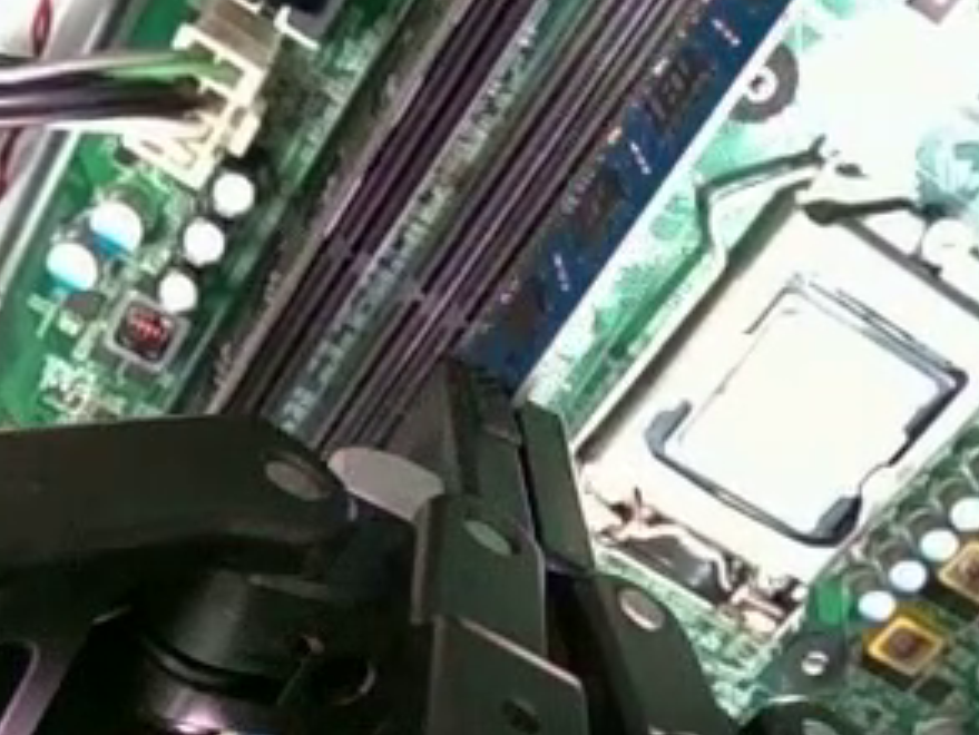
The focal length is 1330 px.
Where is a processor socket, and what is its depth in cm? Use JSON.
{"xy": [823, 372], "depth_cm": 20.8}
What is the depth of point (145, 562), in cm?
10.3
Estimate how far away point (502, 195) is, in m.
0.197
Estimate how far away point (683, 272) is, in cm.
20.5
